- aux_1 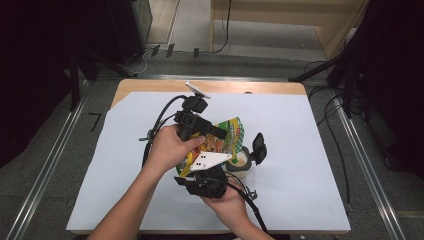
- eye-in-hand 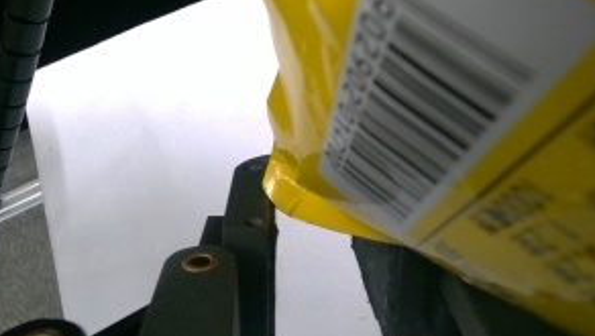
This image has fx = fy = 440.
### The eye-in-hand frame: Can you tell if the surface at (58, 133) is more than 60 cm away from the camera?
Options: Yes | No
No

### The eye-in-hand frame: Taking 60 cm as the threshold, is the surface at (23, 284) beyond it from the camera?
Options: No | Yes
Yes

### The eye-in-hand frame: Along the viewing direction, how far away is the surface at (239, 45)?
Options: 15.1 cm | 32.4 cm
32.4 cm

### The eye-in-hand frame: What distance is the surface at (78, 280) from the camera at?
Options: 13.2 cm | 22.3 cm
22.3 cm

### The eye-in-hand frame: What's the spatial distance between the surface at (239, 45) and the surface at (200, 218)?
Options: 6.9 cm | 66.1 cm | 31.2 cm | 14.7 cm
14.7 cm

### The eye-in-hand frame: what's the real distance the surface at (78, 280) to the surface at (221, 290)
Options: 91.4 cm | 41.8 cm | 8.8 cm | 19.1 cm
19.1 cm

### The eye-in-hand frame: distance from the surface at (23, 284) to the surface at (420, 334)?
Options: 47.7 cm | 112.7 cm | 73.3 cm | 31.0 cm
112.7 cm

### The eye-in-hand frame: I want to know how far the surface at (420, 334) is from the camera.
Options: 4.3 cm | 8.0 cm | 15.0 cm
8.0 cm

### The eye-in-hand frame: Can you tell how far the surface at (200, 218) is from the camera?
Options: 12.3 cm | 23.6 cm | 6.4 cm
23.6 cm

